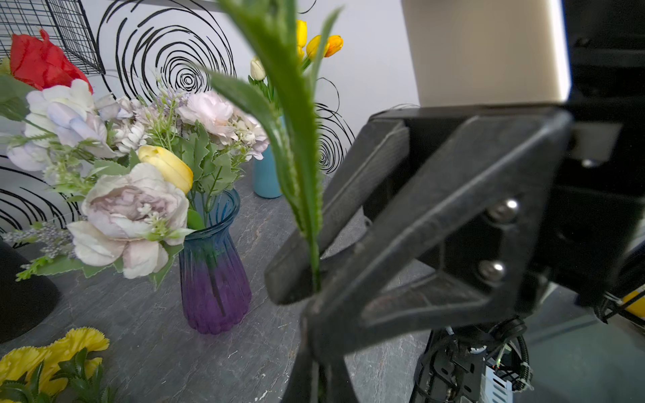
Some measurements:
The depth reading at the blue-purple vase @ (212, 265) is 301 millimetres.
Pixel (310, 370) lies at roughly 67 millimetres from the camera.
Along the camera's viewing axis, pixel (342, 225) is 83 millimetres out.
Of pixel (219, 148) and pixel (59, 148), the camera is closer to pixel (59, 148).
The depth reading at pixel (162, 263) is 161 millimetres.
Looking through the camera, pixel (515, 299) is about 79 millimetres away.
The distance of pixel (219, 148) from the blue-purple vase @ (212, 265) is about 144 millimetres.
